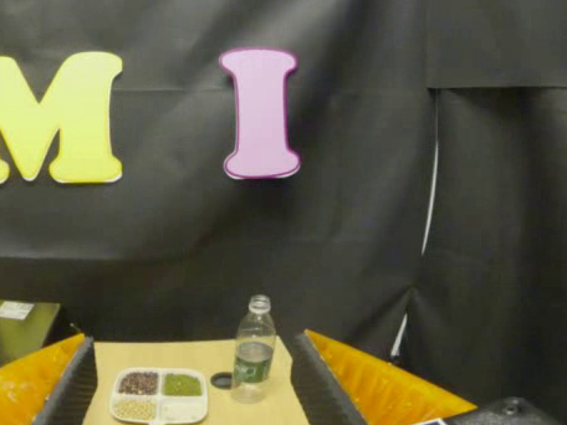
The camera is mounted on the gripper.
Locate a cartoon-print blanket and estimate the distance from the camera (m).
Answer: Can't see any cartoon-print blanket
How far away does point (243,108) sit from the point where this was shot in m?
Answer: 0.801m
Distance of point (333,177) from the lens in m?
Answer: 0.908m
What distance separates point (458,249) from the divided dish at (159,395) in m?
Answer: 0.737m
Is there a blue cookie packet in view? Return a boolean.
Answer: False
